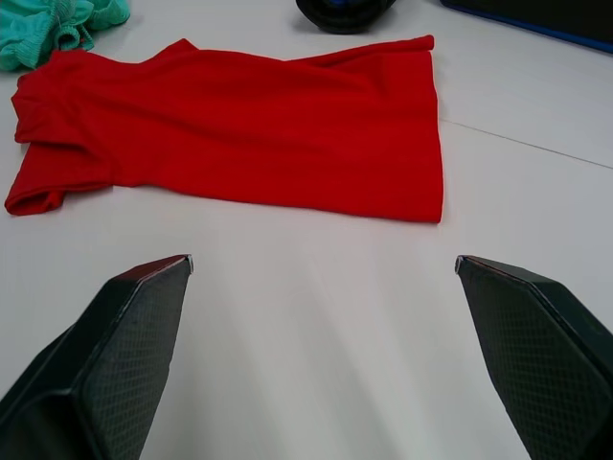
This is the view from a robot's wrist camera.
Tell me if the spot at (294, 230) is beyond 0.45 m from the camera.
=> no
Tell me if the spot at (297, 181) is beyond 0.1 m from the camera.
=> yes
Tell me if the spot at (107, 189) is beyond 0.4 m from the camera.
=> no
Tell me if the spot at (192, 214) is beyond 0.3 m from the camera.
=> no
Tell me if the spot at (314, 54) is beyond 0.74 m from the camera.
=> no
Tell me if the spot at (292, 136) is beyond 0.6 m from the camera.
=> no
